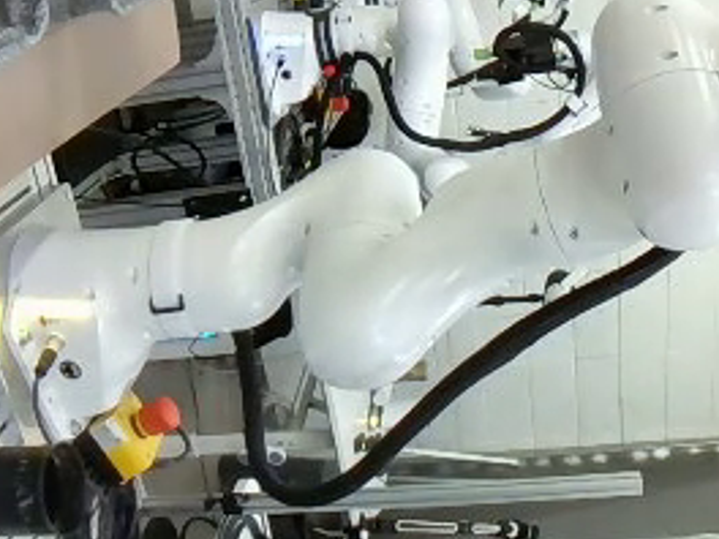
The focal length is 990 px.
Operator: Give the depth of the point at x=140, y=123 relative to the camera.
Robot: Approximately 2.476 m.
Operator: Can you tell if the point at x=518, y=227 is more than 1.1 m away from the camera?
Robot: No.
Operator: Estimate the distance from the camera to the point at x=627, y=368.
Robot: Approximately 3.820 m.
